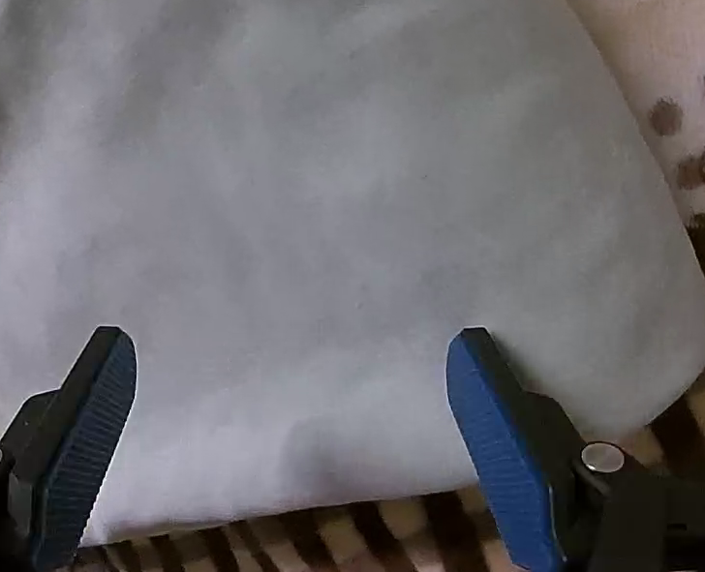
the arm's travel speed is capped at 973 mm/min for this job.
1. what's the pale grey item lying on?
a brown and cream patterned cloth or blanket
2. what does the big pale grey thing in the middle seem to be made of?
it looks like it's made of soft fabric.
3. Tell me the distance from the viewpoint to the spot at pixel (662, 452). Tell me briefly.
0.166m, roughly.
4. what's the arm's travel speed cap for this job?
973 mm/min
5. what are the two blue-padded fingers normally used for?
gripping and picking things up
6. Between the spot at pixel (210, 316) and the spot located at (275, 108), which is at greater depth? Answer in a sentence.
The spot at pixel (210, 316), it's more distant.
